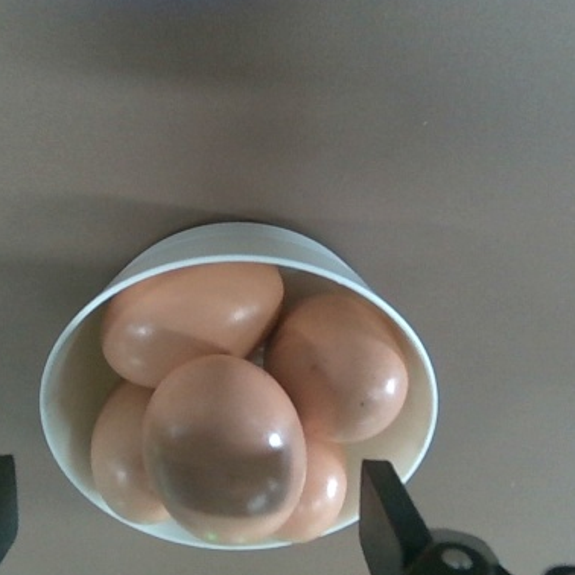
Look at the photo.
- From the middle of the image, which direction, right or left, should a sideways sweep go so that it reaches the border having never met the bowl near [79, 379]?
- Right
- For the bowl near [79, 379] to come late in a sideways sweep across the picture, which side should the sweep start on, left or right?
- Right
